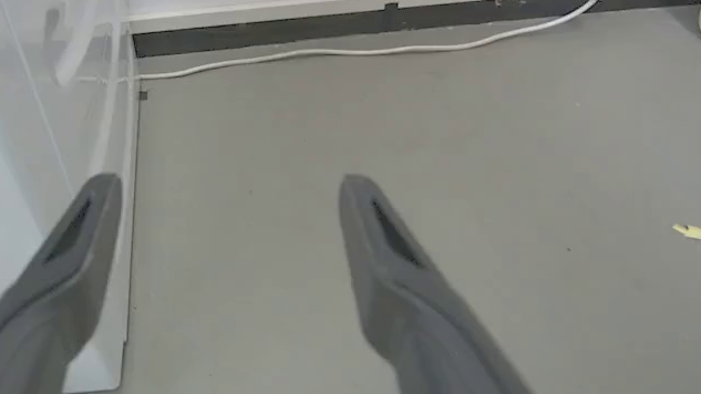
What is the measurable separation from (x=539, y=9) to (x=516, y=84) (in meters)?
0.169

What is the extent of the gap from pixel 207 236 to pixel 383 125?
0.934 feet

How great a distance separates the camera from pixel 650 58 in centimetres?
89.3

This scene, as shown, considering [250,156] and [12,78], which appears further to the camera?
[250,156]

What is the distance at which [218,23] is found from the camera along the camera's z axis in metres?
0.789

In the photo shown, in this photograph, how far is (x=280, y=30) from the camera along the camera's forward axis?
821 mm

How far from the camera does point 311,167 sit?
0.681 m

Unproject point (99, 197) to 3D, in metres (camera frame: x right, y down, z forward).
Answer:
(-0.046, 0.000, 0.094)

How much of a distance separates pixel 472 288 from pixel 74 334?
547 millimetres

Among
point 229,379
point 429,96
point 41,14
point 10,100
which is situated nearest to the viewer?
point 10,100

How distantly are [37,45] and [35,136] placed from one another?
5.6cm

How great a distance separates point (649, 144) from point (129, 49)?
671mm

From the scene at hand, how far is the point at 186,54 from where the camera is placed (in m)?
0.811

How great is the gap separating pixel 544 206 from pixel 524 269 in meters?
0.095

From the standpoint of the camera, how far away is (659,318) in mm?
600

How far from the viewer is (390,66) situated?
0.826 metres

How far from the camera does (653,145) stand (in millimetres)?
767

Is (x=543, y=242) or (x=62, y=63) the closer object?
(x=62, y=63)

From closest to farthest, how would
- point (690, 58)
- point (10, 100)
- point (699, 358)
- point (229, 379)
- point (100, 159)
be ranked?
point (10, 100) < point (100, 159) < point (229, 379) < point (699, 358) < point (690, 58)

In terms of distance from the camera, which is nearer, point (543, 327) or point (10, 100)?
point (10, 100)

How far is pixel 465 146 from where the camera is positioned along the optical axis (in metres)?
0.730

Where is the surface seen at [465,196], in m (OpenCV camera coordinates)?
(0.127, -0.002, 0.678)

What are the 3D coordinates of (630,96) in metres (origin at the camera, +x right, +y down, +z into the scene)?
(0.367, -0.138, 0.825)
